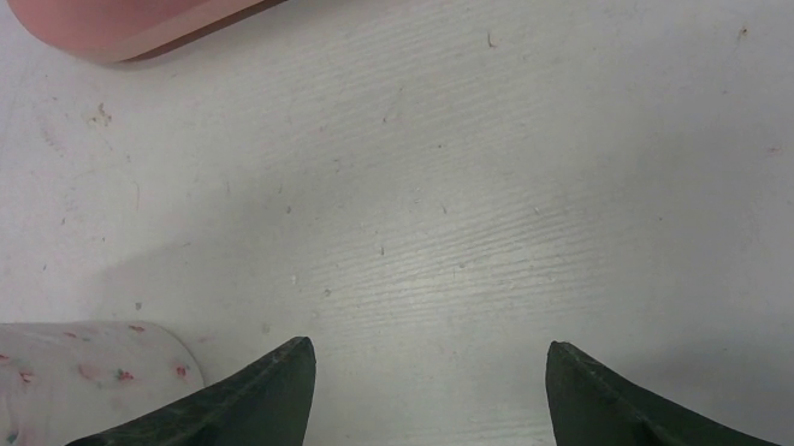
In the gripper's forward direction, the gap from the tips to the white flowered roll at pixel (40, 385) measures 2.5 centimeters.
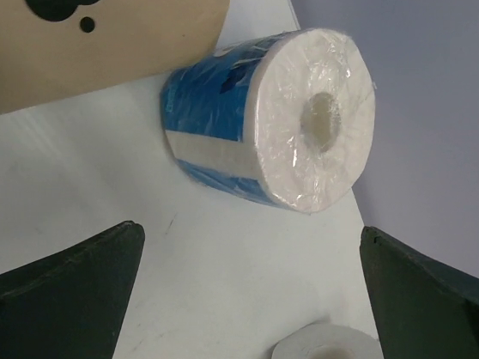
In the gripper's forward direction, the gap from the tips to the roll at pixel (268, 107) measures 7.2 centimeters.
